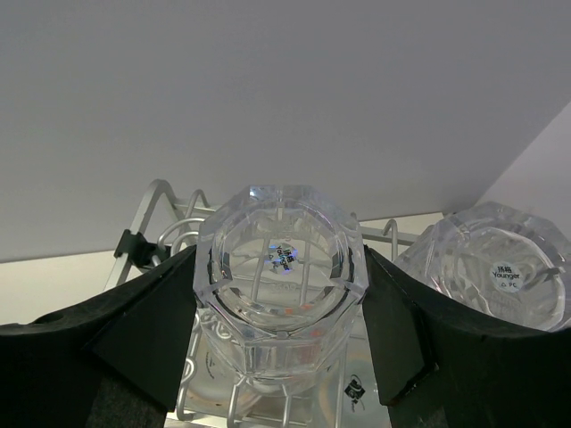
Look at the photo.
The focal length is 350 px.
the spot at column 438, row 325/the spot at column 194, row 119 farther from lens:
The spot at column 194, row 119.
